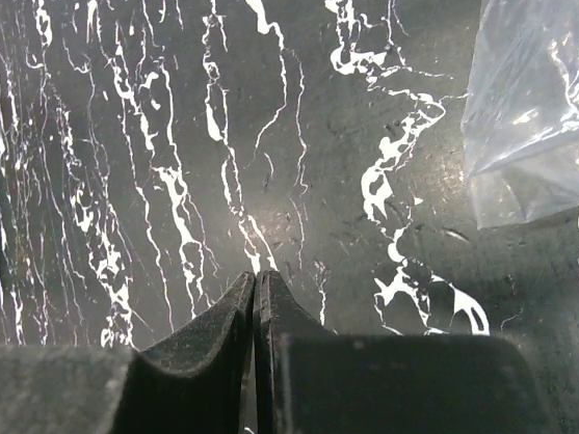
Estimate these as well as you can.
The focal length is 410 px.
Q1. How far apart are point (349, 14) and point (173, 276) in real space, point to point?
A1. Straight line: 213 millimetres.

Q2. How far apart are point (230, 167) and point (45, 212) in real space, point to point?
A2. Straight line: 265 millimetres.

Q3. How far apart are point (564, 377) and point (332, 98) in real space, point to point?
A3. Straight line: 170 millimetres.

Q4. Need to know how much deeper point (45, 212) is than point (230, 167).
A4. The gap is 149 millimetres.

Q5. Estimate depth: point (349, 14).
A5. 219 millimetres, roughly.

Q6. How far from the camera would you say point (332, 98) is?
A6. About 226 millimetres.

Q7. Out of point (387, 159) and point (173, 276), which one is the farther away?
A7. Point (173, 276) is the farther one.

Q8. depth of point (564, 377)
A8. It's about 169 millimetres away.

